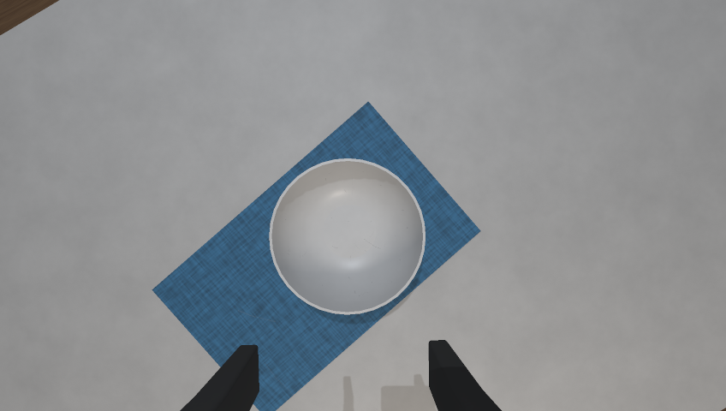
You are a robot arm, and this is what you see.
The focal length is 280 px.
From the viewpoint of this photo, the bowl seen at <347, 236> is 14.8 inches away.
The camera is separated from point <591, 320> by 15.2 inches.
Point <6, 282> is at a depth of 14.9 inches.
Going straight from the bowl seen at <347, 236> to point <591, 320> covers 13.9 inches.
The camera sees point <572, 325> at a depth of 15.2 inches.
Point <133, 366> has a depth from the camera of 15.0 inches.
